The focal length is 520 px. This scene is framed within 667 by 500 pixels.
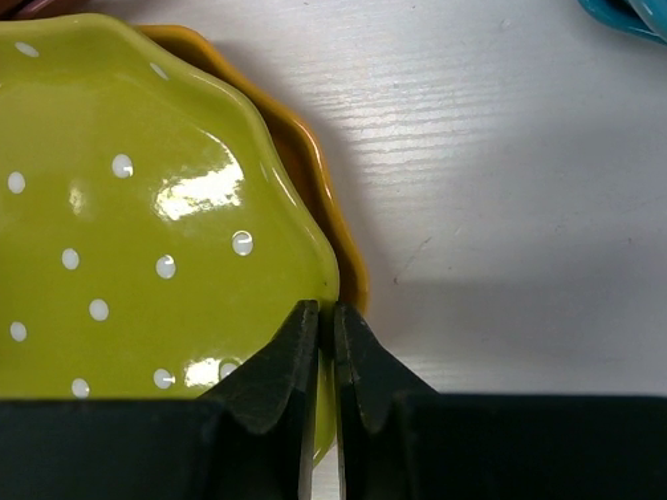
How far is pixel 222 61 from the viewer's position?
0.166 m

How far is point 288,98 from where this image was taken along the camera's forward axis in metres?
0.182

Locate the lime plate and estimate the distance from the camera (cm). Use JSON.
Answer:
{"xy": [78, 230], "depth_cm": 17.5}

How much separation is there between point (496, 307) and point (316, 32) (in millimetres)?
111

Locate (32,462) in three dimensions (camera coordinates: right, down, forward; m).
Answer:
(-0.019, 0.013, 0.032)

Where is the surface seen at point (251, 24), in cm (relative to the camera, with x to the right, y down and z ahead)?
(-2.9, -7.9, 18.1)

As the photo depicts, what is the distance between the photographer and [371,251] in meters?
0.184

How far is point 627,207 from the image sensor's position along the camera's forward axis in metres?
0.162

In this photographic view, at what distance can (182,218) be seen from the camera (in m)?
0.166

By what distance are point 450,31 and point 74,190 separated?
0.440ft

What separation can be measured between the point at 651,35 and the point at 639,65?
21mm

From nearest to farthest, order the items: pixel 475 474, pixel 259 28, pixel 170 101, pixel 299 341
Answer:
pixel 475 474
pixel 299 341
pixel 170 101
pixel 259 28

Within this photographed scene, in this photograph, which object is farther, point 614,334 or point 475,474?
point 614,334

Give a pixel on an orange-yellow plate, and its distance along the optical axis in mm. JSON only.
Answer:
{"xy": [304, 150], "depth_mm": 164}

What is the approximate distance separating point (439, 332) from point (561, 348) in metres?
0.040

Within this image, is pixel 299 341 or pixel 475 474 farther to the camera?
pixel 299 341

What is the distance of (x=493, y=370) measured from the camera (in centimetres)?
18.0

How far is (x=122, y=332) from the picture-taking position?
0.579 ft

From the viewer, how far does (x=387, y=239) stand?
182 millimetres
